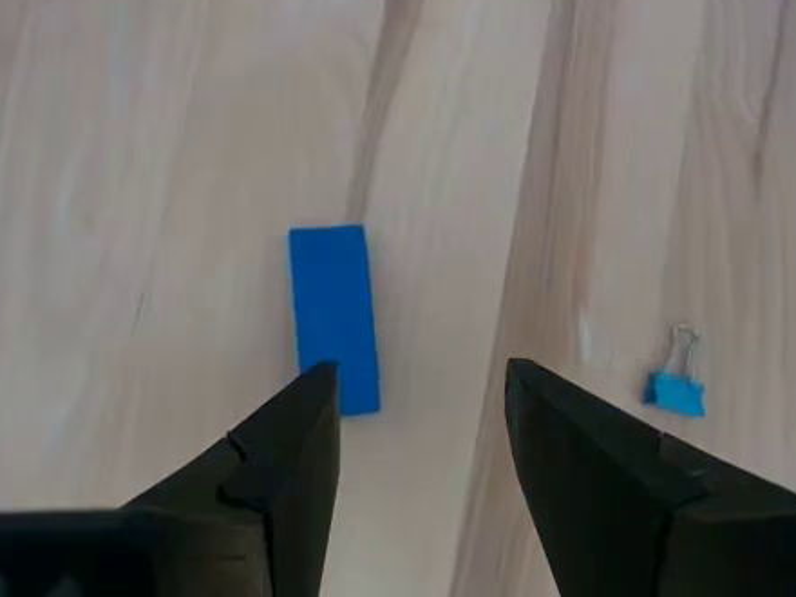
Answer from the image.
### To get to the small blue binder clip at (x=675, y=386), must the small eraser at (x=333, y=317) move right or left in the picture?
right

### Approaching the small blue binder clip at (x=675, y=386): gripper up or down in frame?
down

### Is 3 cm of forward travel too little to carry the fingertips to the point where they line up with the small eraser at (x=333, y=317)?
Yes.

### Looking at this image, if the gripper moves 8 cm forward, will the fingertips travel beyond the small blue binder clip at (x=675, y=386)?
Yes.

